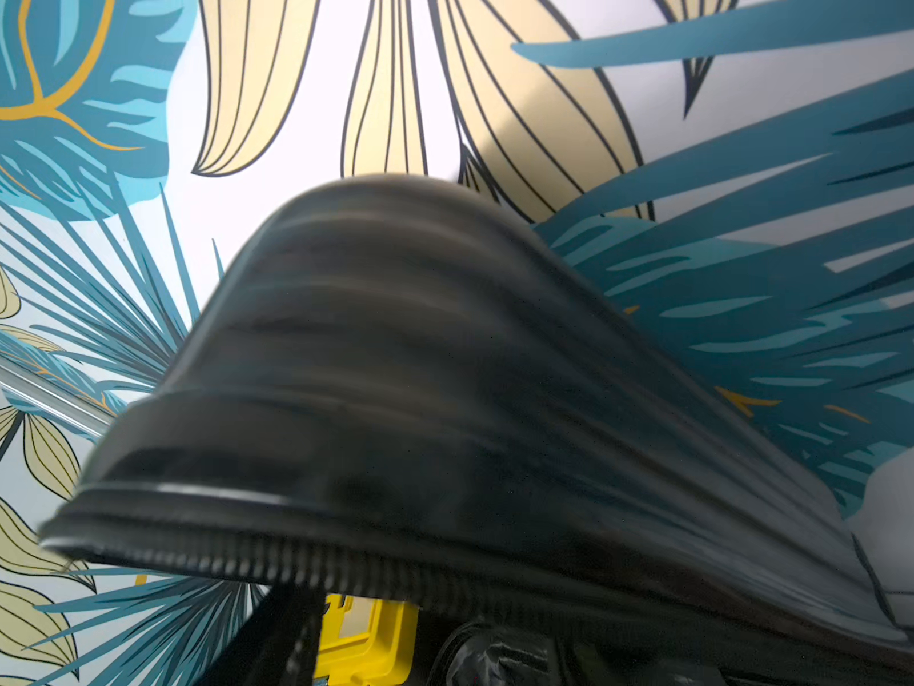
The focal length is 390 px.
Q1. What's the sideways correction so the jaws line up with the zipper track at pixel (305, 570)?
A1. Left by 19 mm.

